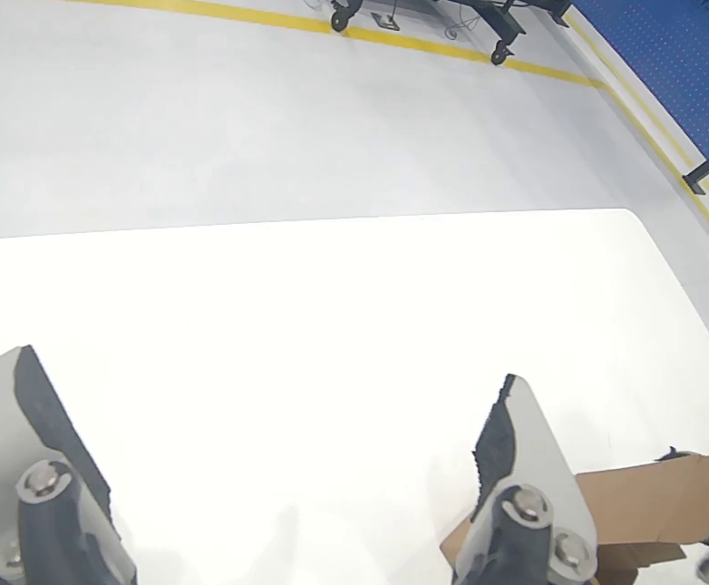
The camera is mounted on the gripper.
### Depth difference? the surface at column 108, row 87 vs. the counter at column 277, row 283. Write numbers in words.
eighty-nine centimetres

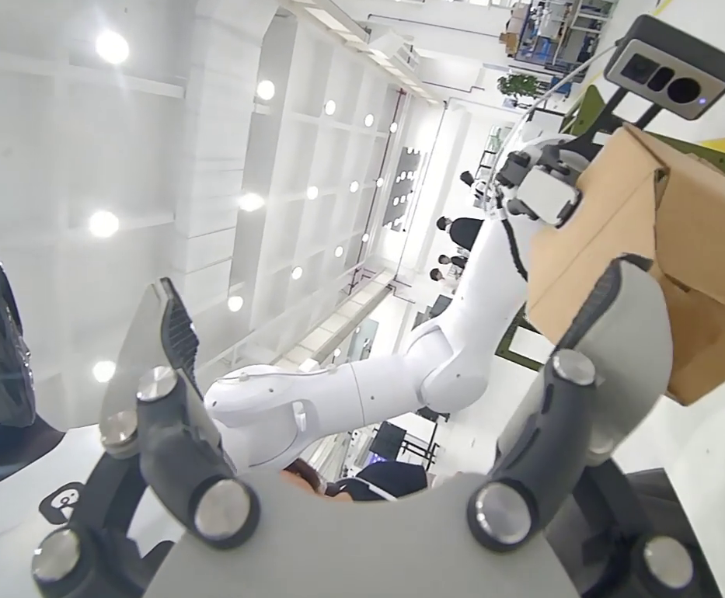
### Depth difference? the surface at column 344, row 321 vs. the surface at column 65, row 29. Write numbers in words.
four hundred nineteen centimetres

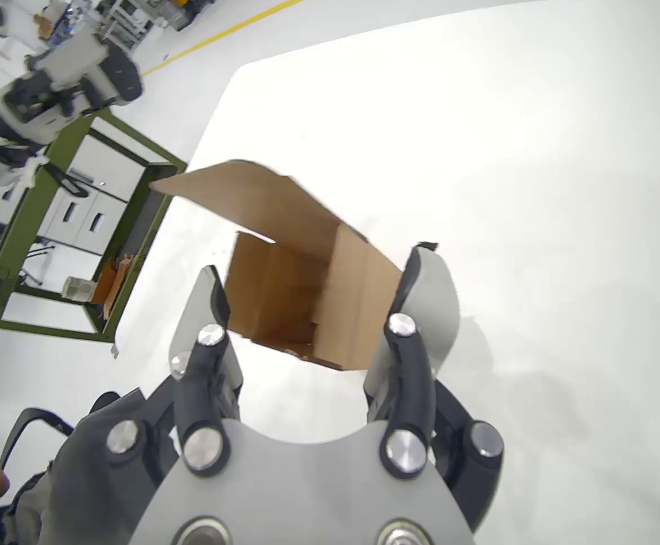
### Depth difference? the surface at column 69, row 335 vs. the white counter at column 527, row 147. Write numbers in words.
fifty-two centimetres

